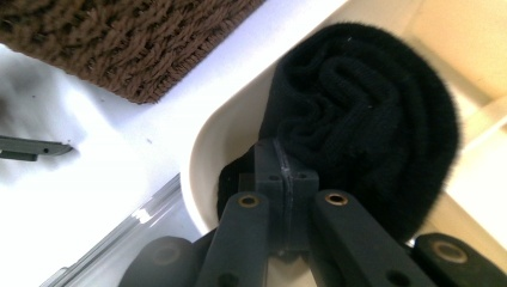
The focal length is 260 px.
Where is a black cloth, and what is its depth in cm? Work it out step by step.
Pixel: (360, 116)
Endpoints: (281, 61), (446, 172)
Size in pixels = √((446 − 281)² + (172 − 61)²) = 199 px
Real size ≈ 5.2 cm
Distance from the camera = focal length × real size ÷ size in pixels = 260 × 5.2 ÷ 199 = 6.8 cm
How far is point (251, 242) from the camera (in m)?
0.056
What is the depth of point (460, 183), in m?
0.125
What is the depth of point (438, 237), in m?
0.056
